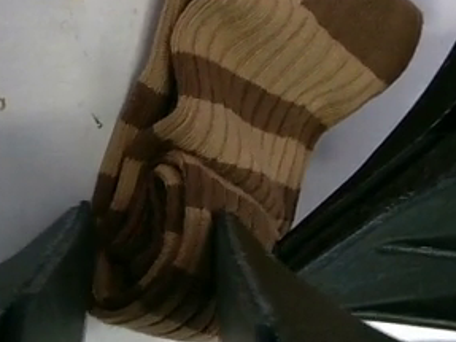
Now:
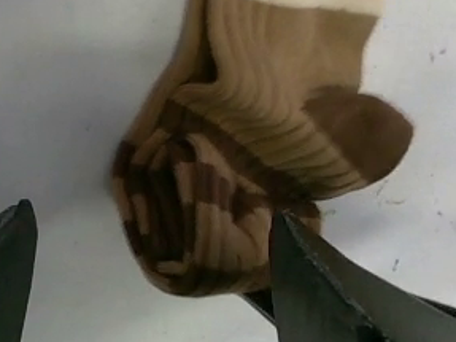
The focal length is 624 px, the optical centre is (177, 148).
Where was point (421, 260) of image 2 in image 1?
hidden
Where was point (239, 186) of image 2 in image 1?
moved
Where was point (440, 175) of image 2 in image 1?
hidden
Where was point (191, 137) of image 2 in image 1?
moved
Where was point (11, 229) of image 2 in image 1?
on the gripper
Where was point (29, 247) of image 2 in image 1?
on the gripper
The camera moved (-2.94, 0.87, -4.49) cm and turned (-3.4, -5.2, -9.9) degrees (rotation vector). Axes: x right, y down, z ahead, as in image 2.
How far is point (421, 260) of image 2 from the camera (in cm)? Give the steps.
Match in image 1: hidden, so can't triangulate
Depth ≈ 30.5 cm
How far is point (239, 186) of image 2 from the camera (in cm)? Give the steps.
Match in image 1: it moved, so can't triangulate
Depth ≈ 18.8 cm
